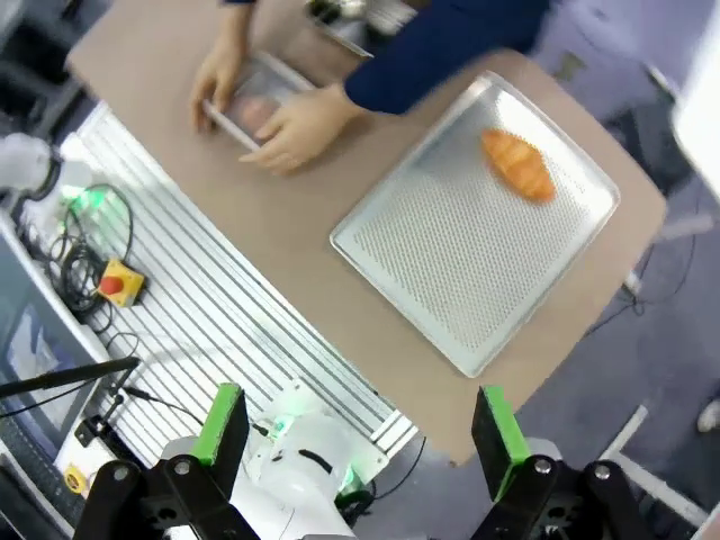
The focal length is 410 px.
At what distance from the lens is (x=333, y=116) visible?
0.534 metres

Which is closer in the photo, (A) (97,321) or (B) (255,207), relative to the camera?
(B) (255,207)

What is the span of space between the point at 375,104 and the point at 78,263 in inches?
28.97

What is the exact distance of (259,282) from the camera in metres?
0.767

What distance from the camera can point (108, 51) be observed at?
0.676 metres

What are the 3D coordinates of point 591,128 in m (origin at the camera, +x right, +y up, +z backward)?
(0.408, 0.265, -0.616)

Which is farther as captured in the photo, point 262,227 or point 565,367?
point 565,367

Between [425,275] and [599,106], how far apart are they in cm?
149.9

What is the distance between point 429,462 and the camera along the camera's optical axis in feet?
4.705

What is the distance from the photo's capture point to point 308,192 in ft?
2.074

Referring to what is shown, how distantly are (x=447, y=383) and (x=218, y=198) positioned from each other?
0.469m

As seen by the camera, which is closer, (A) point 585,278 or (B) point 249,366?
(A) point 585,278

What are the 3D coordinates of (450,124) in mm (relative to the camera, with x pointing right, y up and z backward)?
(145, 249, -626)

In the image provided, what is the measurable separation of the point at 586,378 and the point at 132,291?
157.4 centimetres

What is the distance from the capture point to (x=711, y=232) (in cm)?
141.8

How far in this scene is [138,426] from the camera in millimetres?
763

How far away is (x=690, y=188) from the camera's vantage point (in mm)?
1435

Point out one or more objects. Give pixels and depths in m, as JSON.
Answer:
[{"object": "golden croissant", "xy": [520, 165], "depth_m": 0.572}, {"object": "perforated metal tray", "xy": [450, 259], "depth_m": 0.615}, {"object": "red button", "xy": [118, 285], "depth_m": 0.705}]
